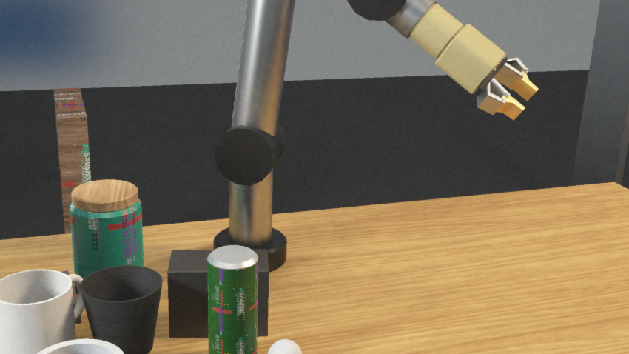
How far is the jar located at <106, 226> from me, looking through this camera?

approx. 922 mm

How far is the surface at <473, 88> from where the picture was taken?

approx. 963 mm

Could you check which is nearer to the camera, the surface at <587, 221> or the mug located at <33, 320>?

the mug located at <33, 320>

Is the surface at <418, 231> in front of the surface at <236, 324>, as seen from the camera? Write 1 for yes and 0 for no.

0

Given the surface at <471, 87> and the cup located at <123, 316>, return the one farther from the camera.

the surface at <471, 87>

